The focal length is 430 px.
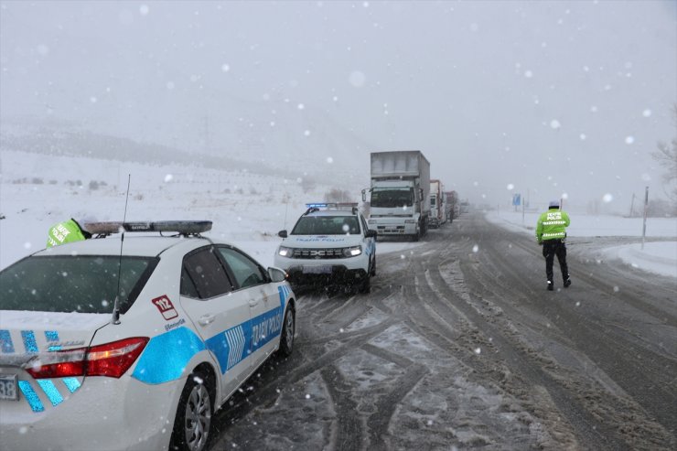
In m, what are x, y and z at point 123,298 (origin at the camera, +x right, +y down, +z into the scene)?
(-1.34, 0.45, 2.69)

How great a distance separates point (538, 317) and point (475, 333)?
1571mm

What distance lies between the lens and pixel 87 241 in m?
3.55

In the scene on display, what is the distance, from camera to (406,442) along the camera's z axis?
320cm

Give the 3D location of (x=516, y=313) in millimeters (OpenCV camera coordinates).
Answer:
(2965, 1463, 7223)

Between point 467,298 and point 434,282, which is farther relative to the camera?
point 434,282

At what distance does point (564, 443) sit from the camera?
3.16 meters

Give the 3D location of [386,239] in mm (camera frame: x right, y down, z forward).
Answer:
(2626, 750, 23703)

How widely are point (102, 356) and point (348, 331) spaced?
4265mm

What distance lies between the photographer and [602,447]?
10.2 feet

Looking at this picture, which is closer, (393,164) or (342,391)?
(342,391)

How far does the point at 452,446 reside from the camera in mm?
3135

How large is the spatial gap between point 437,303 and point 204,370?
18.6ft

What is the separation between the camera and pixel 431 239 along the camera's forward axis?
76.6 ft

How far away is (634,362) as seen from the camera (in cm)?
486

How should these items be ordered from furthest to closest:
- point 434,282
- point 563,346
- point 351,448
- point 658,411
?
1. point 434,282
2. point 563,346
3. point 658,411
4. point 351,448

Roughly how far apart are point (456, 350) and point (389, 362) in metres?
0.96

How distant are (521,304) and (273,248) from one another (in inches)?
414

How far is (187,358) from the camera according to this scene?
2754mm

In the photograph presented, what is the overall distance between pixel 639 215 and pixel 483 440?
7476 centimetres

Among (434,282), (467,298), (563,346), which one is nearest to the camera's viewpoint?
(563,346)

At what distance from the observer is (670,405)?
3.79 meters

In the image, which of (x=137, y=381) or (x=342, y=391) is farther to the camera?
(x=342, y=391)
